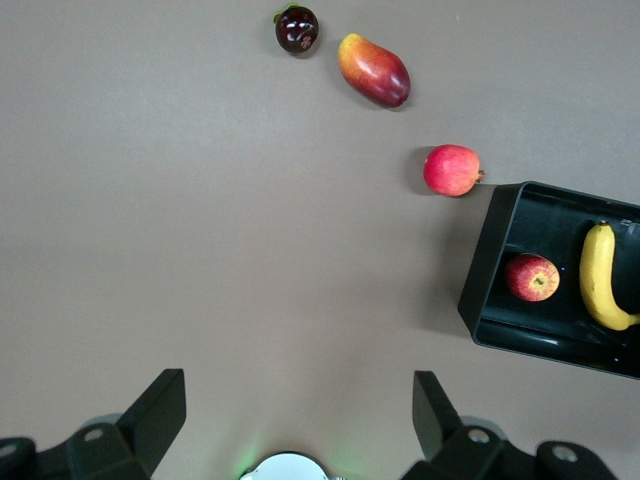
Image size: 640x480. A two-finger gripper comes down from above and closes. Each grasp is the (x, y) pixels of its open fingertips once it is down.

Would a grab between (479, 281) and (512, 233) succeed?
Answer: No

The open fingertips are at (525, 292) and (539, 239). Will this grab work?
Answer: No

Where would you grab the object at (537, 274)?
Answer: [[510, 299], [543, 251]]

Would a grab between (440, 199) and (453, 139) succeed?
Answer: Yes

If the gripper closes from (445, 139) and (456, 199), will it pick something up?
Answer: Yes

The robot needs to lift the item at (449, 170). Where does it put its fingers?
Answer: [[447, 201], [454, 139]]

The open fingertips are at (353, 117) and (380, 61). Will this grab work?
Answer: No

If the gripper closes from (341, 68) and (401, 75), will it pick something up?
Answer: No

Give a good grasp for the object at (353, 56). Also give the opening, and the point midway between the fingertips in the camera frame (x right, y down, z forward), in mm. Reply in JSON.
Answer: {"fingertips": [[358, 101], [388, 44]], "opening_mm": 87, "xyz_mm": [72, -247, 558]}

